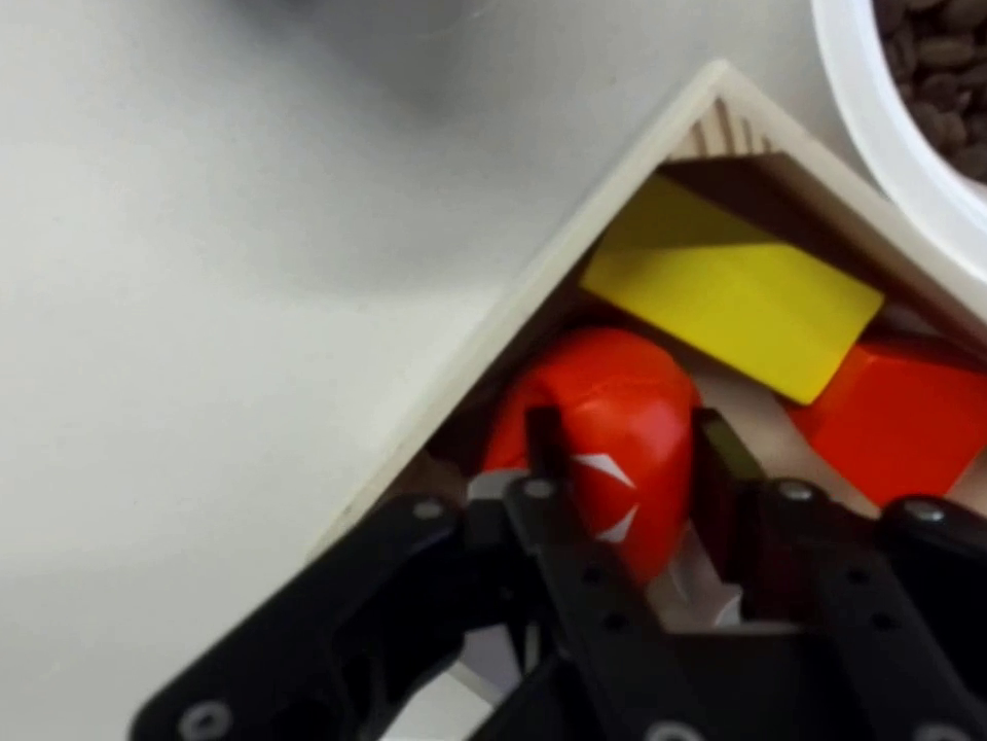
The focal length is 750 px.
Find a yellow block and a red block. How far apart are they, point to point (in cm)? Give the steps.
Yellow block: pixel (734, 288), depth ~ 16.7 cm
Red block: pixel (904, 412), depth ~ 16.2 cm
Gap in the image plane ~ 4.4 cm
Depth gap = 16.7 - 16.2 = 0.5 cm
Straight-line distance = sqrt(gap in the image plane**2 + depth gap**2) = sqrt(4.4**2 + 0.5**2) = 4.4 cm
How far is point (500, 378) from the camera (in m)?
0.20
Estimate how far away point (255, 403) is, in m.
0.23
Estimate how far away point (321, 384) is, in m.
0.22
